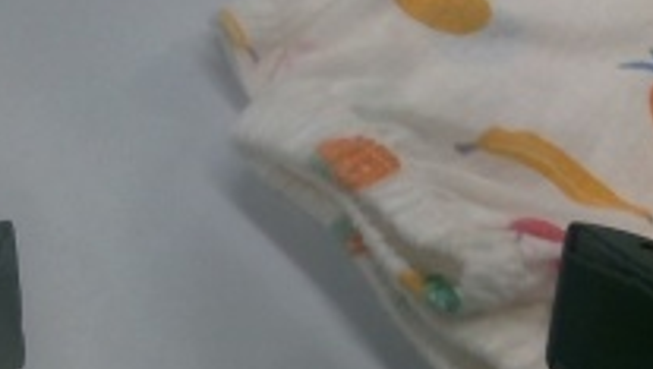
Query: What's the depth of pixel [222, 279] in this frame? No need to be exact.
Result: 168 millimeters
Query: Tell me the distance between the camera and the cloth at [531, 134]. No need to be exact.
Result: 183 millimeters
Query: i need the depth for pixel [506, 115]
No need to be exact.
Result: 189 millimeters
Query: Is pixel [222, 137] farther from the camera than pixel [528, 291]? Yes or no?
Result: yes
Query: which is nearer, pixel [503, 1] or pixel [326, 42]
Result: pixel [326, 42]
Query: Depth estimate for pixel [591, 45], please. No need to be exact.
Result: 209 millimeters
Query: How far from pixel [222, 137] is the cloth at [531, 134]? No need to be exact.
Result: 81 millimeters
